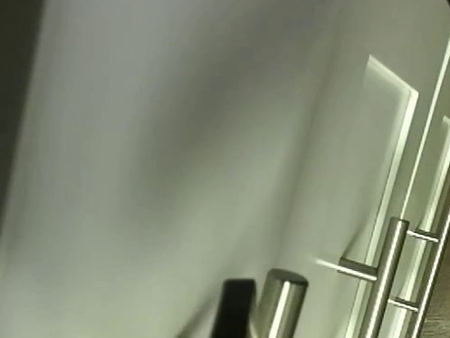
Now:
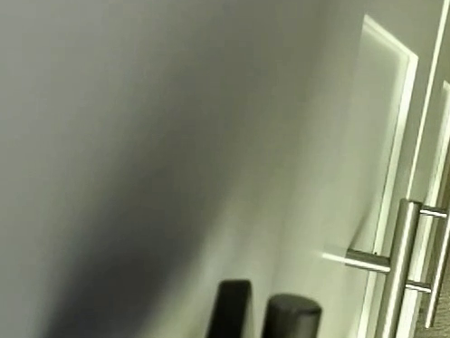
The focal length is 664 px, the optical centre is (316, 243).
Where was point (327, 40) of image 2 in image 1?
[334, 74]
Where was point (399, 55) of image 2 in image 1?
[401, 90]
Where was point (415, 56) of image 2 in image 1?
[416, 92]
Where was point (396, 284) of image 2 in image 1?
[381, 291]
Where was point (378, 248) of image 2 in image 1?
[370, 260]
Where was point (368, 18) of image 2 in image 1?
[372, 57]
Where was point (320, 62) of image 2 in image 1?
[327, 93]
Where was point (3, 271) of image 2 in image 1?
[88, 222]
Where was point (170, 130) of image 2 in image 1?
[205, 137]
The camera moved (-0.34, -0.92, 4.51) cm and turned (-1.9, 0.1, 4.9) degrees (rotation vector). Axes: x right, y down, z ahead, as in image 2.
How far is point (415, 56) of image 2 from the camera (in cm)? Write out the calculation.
Match in image 1: (416, 92)
Lens distortion: small
Without the rotation = (416, 92) rotated by (1.9, -0.1, -4.9) degrees = (401, 61)
Parallax in x = 401 - 415 = -14 px
Pixels from centre = 401 - 316 = 85 px
Depth = (focal length × move right - pixels from centre × move ahead) / parallax = (664 × (-0.34) - 85 × 4.51) / (-14) = (-225.76 - 383.35) / (-14) = -609.11 / (-14) = 43.5 cm
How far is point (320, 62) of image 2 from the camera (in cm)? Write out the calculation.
Match in image 1: (327, 93)
Lens distortion: small
Without the rotation = (327, 93) rotated by (1.9, -0.1, -4.9) degrees = (312, 69)
Parallax in x = 312 - 320 = -8 px, too small to triangulate
Depth ≈ 24.5 cm
